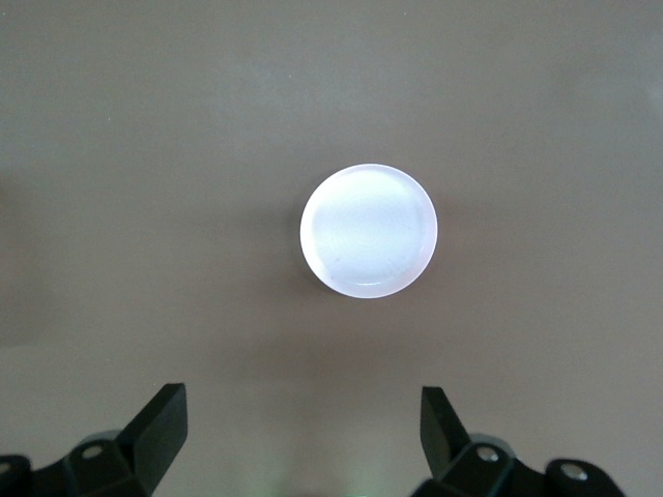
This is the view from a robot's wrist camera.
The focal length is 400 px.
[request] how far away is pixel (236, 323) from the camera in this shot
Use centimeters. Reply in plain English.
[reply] 59 centimeters, roughly.
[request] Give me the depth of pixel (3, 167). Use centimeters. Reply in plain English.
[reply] Maybe 53 centimeters.
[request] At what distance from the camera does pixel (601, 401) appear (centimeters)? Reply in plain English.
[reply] That's 63 centimeters.
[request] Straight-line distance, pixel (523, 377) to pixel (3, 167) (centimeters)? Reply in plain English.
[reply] I'd say 80 centimeters.
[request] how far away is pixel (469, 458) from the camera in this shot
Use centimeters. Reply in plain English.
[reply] Maybe 10 centimeters.
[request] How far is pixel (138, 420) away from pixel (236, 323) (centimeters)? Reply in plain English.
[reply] I'd say 48 centimeters.
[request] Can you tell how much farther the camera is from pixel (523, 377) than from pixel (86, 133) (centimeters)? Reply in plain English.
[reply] 10 centimeters more distance.
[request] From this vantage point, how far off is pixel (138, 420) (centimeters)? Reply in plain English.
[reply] I'd say 12 centimeters.
